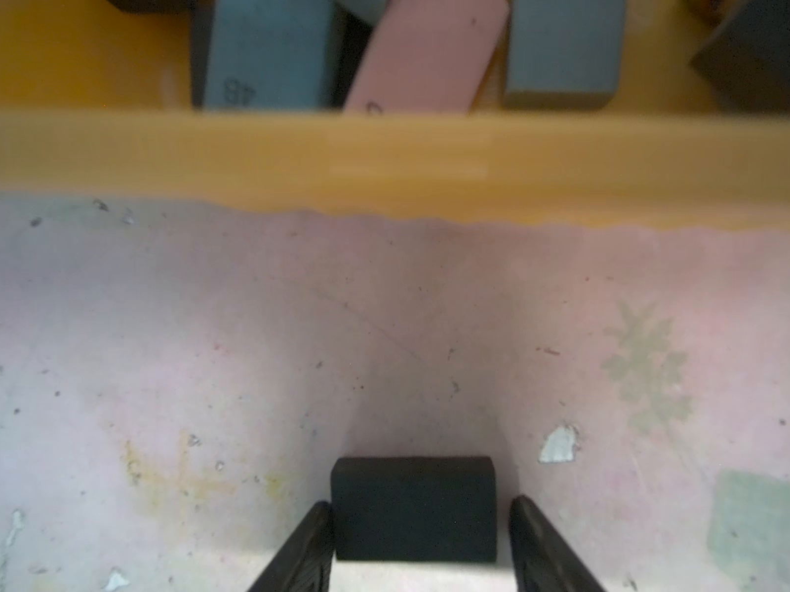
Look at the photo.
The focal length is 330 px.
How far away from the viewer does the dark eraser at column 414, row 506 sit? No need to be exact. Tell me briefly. The camera is separated from the dark eraser at column 414, row 506 by 3 inches.
